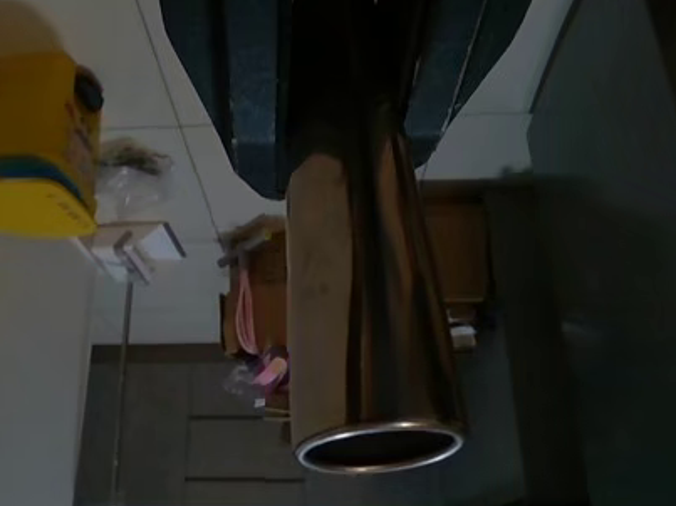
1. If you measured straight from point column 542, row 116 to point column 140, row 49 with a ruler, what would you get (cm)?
Approximately 66.7 cm
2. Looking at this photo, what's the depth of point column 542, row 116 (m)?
Approximately 1.148 m
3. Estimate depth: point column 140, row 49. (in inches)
Approximately 40.2 in
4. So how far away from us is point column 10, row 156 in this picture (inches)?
Approximately 36.3 in
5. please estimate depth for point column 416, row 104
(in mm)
Approximately 84 mm
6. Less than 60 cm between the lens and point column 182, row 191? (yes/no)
No
